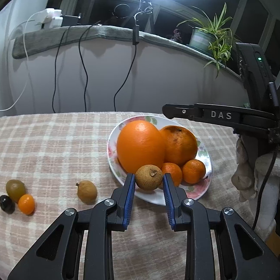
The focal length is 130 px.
Width-wise, the brown longan @ x=149, y=177 comes in at 2.5 centimeters.
In this photo, of the potted plant @ x=205, y=38 and the flowered white plate @ x=204, y=151, the one closer to the camera is the flowered white plate.
From the camera's viewpoint, the farther of the checked cloth @ x=43, y=150 and the brown longan @ x=149, y=177 is the checked cloth.
Taking depth into account, the brown longan @ x=149, y=177 and the potted plant @ x=205, y=38 are 59.3 centimeters apart.
